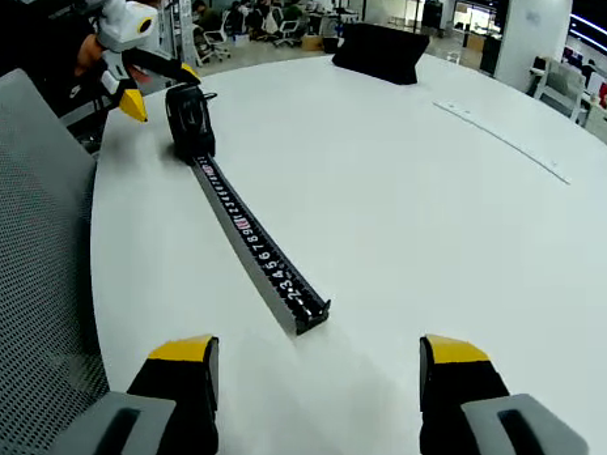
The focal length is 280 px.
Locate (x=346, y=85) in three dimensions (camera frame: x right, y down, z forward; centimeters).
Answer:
(8.8, -29.3, 51.7)

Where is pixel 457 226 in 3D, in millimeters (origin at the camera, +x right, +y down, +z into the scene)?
(145, 1, 235)

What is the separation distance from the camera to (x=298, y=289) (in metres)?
0.177

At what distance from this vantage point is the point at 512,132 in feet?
1.320

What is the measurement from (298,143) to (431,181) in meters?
0.167

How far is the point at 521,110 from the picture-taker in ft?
1.716

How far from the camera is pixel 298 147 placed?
1.082 feet

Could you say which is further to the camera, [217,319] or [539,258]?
[539,258]

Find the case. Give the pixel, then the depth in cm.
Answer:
[191, 105], 27.5 cm

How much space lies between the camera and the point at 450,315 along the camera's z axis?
0.174m

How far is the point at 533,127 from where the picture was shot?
0.443m

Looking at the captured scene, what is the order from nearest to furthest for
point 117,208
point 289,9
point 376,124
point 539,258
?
point 539,258 < point 117,208 < point 376,124 < point 289,9

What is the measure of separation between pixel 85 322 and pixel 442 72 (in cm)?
99.7

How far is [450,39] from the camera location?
4202 millimetres

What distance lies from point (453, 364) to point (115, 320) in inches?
8.42

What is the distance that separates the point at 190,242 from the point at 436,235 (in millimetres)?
215

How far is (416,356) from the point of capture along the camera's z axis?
0.156 metres

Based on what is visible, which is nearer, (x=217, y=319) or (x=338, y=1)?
(x=217, y=319)

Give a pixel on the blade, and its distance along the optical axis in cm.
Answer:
(254,249), 20.4 cm
